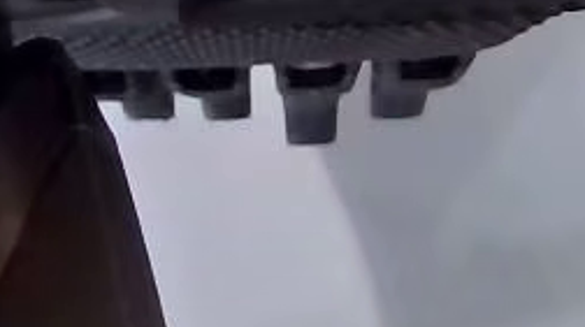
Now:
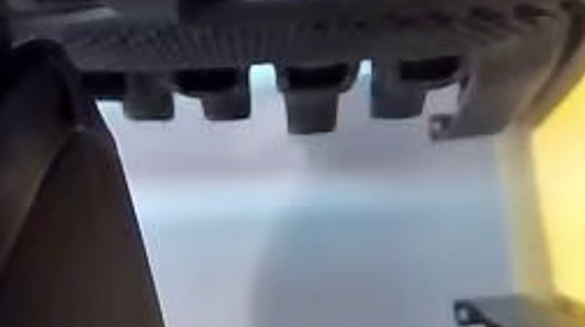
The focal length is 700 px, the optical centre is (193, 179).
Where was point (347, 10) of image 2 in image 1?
on the gripper
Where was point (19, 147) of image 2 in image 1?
on the gripper
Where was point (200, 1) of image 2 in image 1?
on the gripper
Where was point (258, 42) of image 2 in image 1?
on the gripper
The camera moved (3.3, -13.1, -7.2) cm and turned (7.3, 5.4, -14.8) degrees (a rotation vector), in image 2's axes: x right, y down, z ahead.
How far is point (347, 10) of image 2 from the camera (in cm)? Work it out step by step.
In image 1: it moves with the camera, so can't triangulate
Estimated depth ≈ 7.4 cm
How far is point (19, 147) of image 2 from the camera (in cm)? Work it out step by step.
In image 1: it moves with the camera, so can't triangulate
Estimated depth ≈ 6.2 cm
